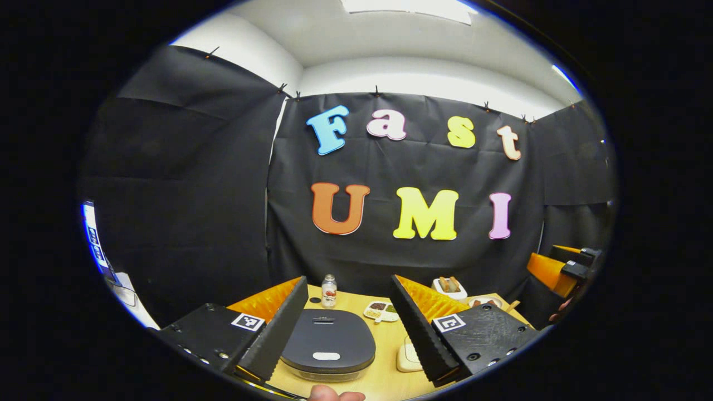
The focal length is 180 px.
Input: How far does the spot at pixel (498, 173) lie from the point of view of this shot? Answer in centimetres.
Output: Approximately 72.4 centimetres.
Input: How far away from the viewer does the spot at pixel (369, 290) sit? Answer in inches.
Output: Its depth is about 32.9 inches.
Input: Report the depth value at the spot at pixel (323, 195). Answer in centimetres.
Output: Estimated at 92.5 centimetres.
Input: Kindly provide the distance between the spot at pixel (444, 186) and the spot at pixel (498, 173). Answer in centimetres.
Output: Around 34.9 centimetres, point to point.
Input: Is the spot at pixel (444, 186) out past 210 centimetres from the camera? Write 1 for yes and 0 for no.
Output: 0
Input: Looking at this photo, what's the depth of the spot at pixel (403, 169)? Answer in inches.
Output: I'd say 34.4 inches.
